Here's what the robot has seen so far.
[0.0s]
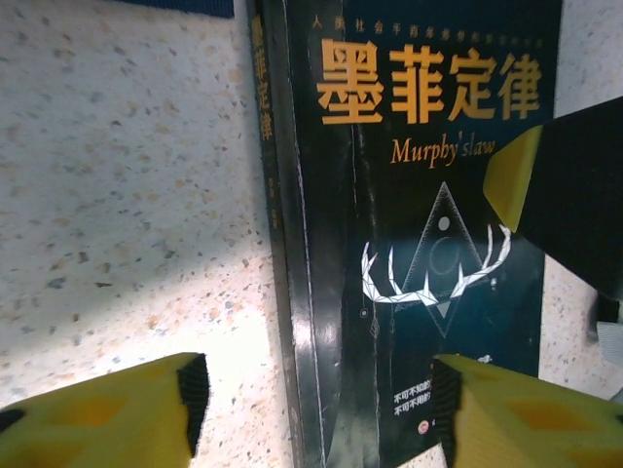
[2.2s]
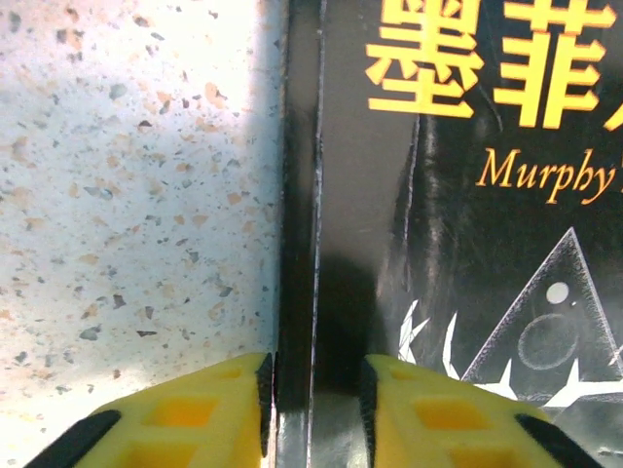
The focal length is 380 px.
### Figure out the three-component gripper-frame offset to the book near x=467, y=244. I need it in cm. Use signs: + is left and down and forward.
[-3.6, -2.9, 1.3]

